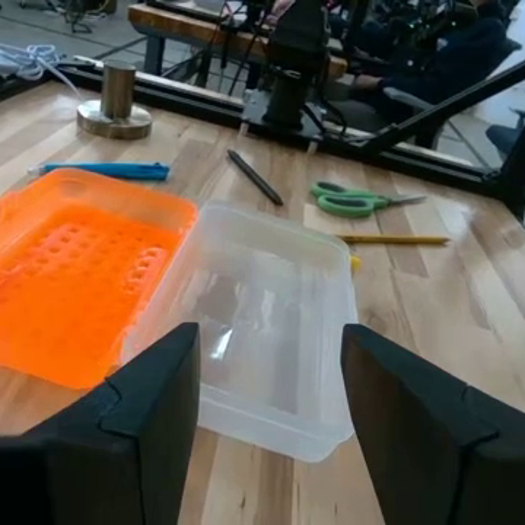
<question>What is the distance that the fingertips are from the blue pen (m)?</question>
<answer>0.43</answer>
